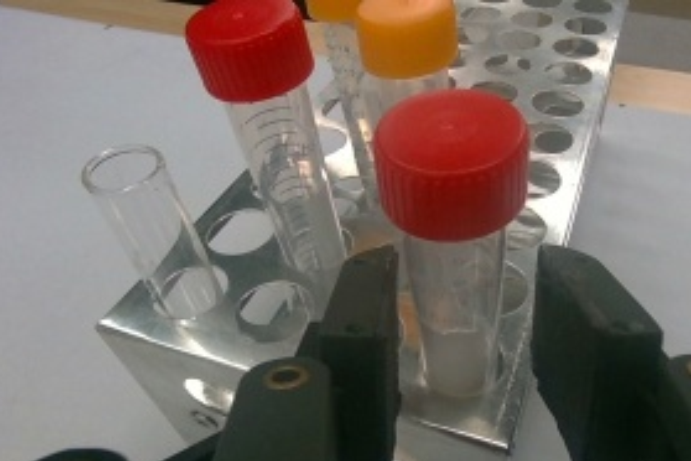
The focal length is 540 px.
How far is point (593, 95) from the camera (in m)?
0.195
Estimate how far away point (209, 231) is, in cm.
15.0
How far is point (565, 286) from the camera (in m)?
0.088
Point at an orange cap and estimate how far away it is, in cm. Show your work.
Position in the image: (407, 28)
Edges: (360, 39), (456, 39)
Apparent span = 456 - 360 = 96 px
Real span ~ 2.0 cm
Depth = focal length * real span / apparent span = 540 * 2.0 / 96 = 11.2 cm
